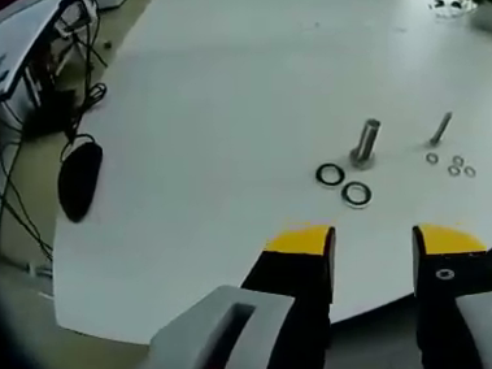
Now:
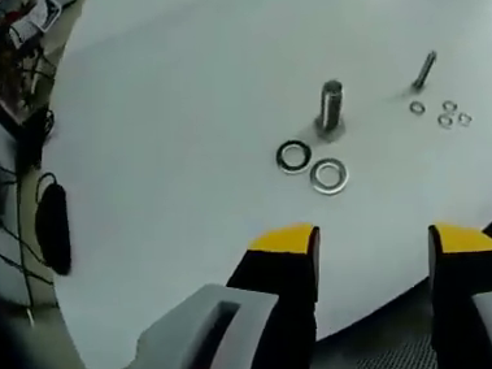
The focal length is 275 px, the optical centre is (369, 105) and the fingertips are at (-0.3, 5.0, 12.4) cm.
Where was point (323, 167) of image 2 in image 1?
[353, 188]
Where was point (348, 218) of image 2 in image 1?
[368, 229]
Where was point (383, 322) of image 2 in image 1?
[385, 324]
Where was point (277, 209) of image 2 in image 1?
[309, 213]
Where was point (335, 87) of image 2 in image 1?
[375, 123]
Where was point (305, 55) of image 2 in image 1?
[345, 103]
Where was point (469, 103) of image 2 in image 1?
[475, 160]
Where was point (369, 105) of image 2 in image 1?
[393, 150]
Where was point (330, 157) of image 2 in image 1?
[359, 181]
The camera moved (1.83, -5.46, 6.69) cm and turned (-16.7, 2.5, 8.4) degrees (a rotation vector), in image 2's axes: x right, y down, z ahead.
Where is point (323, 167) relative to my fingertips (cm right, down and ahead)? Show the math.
Match in image 1: (353, 188)
Lens distortion: small
Without the rotation = (353, 188) rotated by (16.7, -2.5, -8.4) degrees = (348, 108)
Parallax in y = 108 − 167 = -59 px
Pixels from centre = 108 − 105 = 3 px
Depth = (focal length × move down − pixels from centre × move ahead) / parallax = (275 × (-5.46) − 3 × 6.69) / (-59) = (-1501.5 − 20.07) / (-59) = -1521.57 / (-59) = 25.8 cm
Right of the camera ≈ -4.4 cm
Down from the camera ≈ 6.0 cm
Offset = (right, down, depth) − fingertips = (-4.4, 6.0, 25.8) − (-0.3, 5.0, 12.4) = (-4.1, 1.0, 13.4) cm
Would closing now pinch that exact spot? no
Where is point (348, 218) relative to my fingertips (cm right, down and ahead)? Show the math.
Match in image 1: (368, 229)
Lens distortion: small
Without the rotation = (368, 229) rotated by (16.7, -2.5, -8.4) degrees = (368, 142)
Parallax in y = 142 − 218 = -76 px
Pixels from centre = 142 − 105 = 37 px
Depth = (focal length × move down − pixels from centre × move ahead) / parallax = (275 × (-5.46) − 37 × 6.69) / (-76) = (-1501.5 − 247.53) / (-76) = -1749.03 / (-76) = 23.0 cm
Right of the camera ≈ -1.8 cm
Down from the camera ≈ 10.1 cm
Offset = (right, down, depth) − fingertips = (-1.8, 10.1, 23.0) − (-0.3, 5.0, 12.4) = (-1.5, 5.1, 10.6) cm
Would closing now pinch that exact spot? no
